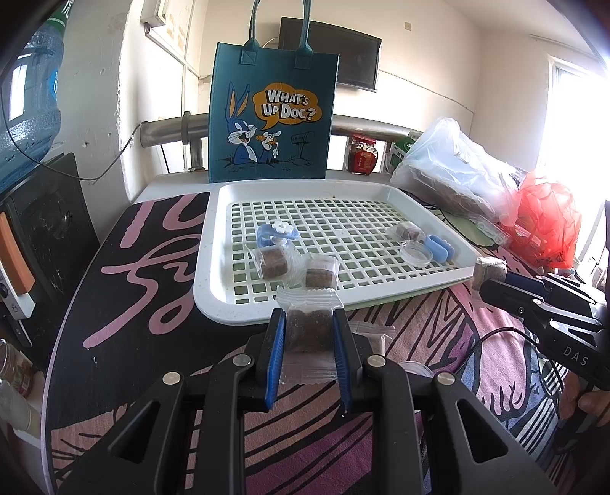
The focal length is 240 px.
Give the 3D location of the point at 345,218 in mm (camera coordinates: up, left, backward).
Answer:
(51, -55, -320)

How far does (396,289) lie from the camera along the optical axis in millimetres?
172

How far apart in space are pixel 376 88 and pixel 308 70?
138.1 cm

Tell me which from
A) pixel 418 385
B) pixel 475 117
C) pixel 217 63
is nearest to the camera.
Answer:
pixel 418 385

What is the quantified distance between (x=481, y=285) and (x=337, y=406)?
13.4 cm

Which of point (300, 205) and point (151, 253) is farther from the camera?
point (300, 205)

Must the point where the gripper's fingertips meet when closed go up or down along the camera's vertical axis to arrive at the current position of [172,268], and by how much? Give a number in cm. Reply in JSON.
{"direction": "up", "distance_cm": 2.2}

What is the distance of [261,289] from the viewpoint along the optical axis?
195 mm

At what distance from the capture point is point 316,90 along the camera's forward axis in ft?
1.28

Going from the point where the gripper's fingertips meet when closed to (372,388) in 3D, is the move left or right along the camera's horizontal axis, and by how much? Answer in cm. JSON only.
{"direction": "right", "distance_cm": 2.2}

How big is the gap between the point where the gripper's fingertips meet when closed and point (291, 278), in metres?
0.07

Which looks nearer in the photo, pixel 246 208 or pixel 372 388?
pixel 372 388

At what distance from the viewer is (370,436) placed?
0.11m

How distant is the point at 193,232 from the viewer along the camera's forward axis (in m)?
0.27

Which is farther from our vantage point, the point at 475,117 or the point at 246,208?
the point at 475,117

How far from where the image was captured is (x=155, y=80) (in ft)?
1.27

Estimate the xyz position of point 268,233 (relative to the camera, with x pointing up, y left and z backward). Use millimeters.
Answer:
(22, 36, -225)

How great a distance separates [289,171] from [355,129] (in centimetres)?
24.1

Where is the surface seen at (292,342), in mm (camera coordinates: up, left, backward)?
(-44, 7, -114)

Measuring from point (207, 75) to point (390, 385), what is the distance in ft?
5.39

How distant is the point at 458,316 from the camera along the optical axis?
20.1 cm

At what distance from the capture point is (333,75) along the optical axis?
0.37 meters

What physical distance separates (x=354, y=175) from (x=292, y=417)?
1.817ft

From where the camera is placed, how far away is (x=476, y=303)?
14.9cm

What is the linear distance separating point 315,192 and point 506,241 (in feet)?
1.25

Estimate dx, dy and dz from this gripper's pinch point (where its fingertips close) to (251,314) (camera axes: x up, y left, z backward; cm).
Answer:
(-0.3, 3.4, -1.3)

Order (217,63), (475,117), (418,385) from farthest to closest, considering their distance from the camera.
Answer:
(475,117) → (217,63) → (418,385)
